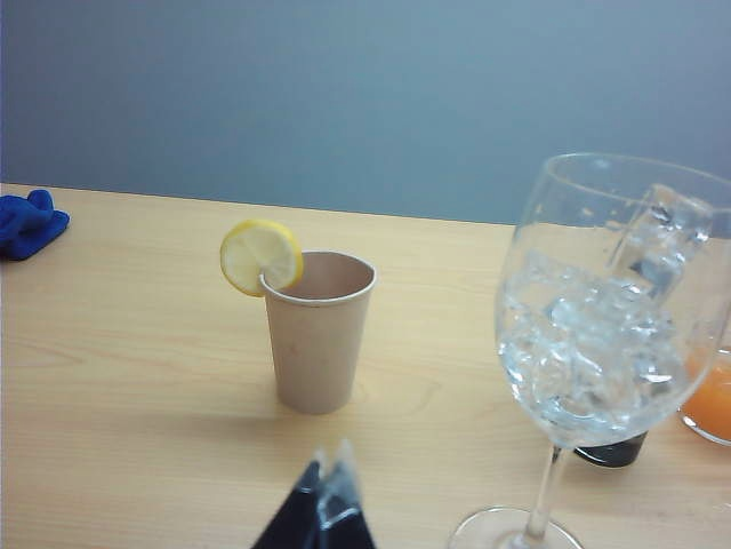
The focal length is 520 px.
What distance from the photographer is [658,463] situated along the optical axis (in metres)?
0.336

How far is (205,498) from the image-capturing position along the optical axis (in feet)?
0.938

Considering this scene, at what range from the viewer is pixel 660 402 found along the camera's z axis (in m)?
0.172

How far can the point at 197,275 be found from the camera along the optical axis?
523 millimetres

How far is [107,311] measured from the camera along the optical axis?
45.0 cm

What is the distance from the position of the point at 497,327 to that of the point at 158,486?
0.215 m

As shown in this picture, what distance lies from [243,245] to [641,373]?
23.9 cm

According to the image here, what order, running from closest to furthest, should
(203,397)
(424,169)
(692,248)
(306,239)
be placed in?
(692,248)
(203,397)
(306,239)
(424,169)

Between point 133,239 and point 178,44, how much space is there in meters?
0.253

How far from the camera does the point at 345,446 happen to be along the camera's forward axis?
328 millimetres

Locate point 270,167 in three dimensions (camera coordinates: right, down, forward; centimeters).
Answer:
(-14.4, -14.9, 71.2)

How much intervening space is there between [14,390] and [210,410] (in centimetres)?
13.5

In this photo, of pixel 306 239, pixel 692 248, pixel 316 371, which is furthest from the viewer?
pixel 306 239

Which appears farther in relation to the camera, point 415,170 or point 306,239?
point 415,170

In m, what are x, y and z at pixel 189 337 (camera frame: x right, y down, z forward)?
(-0.151, 0.050, 0.422)

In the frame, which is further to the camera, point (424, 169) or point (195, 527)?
point (424, 169)

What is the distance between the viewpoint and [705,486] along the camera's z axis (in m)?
0.320

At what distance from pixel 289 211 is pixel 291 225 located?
0.057m

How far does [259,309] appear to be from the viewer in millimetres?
471

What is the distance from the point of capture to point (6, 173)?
728 mm

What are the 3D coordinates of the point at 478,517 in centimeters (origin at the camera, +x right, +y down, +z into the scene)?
(5.6, 13.2, 28.6)

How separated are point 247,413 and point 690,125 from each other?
2.137 ft

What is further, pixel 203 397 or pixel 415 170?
pixel 415 170
